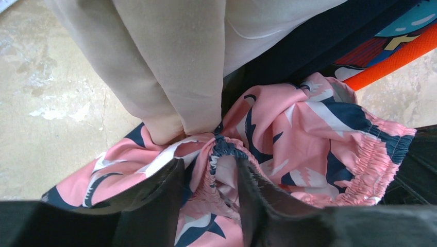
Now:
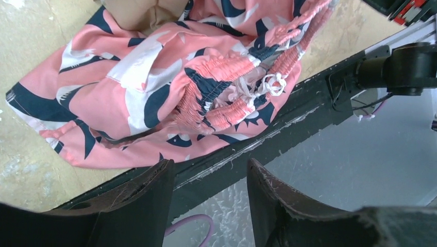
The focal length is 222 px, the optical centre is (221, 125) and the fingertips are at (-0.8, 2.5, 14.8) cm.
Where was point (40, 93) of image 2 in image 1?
[69, 199]
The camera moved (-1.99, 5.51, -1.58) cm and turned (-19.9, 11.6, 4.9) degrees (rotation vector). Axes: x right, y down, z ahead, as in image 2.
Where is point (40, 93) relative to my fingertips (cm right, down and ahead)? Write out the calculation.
Same point in image 1: (69, 199)
Lens distortion: small
With the camera's turn undone = (69, 199) rotated by (19.9, -11.6, -4.9) degrees = (11, 141)
Shift in y = 141 - 93 = 48 px
Pixels from centre = 141 - 125 = 16 px
Depth = (focal length * move down - pixels from centre * move ahead) / shift = (222 * 5.51 - 16 * (-1.58)) / 48 = (1223.22 - (-25.28)) / 48 = 1248.5 / 48 = 26.0 cm
Right of the camera: about -21.6 cm
Down from the camera: about -3.8 cm
From the fingertips = (right, down, depth) - fingertips = (-21.6, -3.8, 26.0) - (-0.8, 2.5, 14.8) = (-20.8, -6.3, 11.2) cm
Would closing now pinch that exact spot? no
